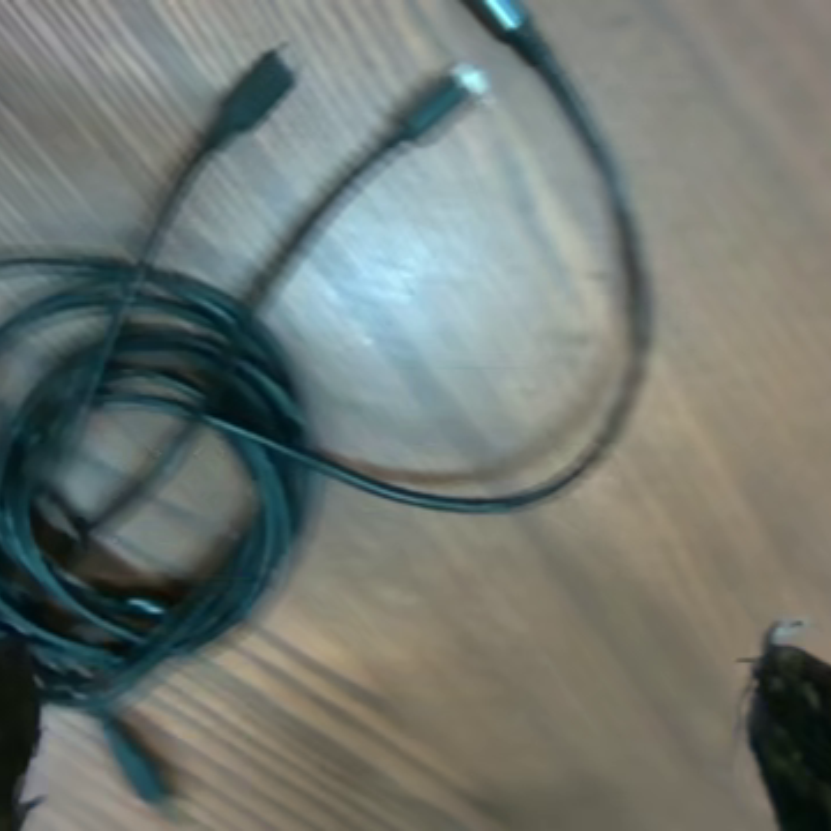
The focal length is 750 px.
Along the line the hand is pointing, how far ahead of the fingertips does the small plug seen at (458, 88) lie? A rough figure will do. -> approx. 19 cm
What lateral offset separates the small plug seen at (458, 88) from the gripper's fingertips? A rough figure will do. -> right: 2 cm
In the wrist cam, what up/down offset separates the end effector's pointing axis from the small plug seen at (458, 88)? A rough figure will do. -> up: 6 cm
